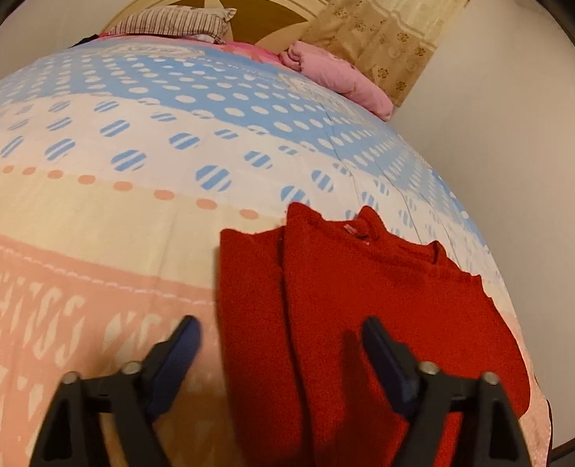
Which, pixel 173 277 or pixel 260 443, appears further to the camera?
pixel 173 277

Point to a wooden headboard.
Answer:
(270, 17)

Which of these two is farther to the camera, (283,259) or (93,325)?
(283,259)

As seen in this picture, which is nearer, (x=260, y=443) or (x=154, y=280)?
(x=260, y=443)

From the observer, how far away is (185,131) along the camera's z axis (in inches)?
8.69

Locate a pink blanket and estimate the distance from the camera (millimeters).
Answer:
(337, 76), 946 millimeters

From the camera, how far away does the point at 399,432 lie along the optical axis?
3.39 inches

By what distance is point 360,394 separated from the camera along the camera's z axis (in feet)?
0.33

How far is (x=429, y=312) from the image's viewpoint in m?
0.20

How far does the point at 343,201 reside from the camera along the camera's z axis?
26.1 centimetres

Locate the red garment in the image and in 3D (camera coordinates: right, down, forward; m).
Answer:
[365,301], at (0.056, 0.047, 0.162)

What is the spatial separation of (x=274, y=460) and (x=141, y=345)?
0.273 ft

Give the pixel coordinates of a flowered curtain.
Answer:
(388, 37)

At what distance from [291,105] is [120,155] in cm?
37.9

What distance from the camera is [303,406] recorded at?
0.09 meters

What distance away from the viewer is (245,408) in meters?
0.09

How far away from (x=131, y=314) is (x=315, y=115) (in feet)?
1.62

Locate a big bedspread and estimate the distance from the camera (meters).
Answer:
[136,206], 0.140 meters

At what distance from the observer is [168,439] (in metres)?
0.07

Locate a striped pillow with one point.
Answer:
(176, 23)

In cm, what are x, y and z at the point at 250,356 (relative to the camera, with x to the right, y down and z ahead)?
(-1.8, 5.8, 10.3)

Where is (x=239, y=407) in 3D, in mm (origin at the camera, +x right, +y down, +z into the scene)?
(-22, 79, 88)

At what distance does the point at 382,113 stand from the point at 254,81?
2.897ft
